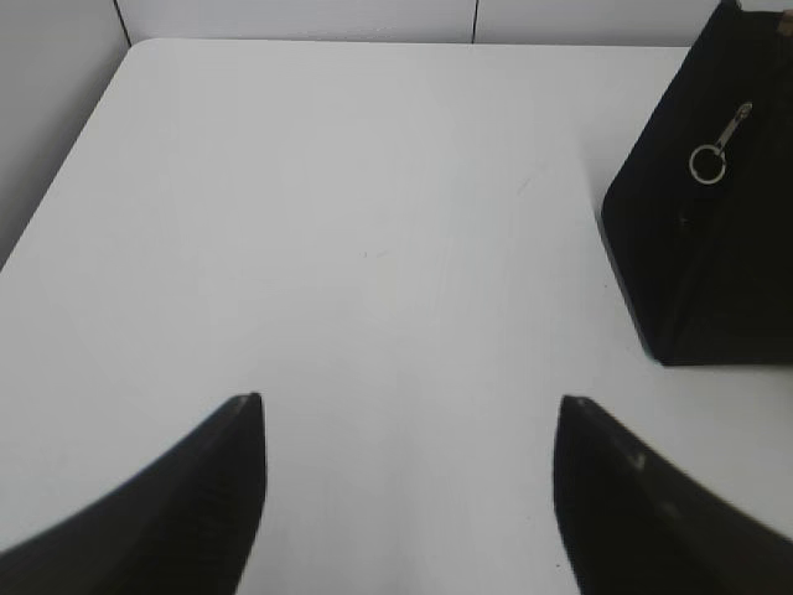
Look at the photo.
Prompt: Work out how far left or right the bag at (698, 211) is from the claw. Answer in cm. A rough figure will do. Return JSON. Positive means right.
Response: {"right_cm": 16}

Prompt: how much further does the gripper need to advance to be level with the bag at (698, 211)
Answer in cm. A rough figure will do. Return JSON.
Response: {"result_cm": 23}

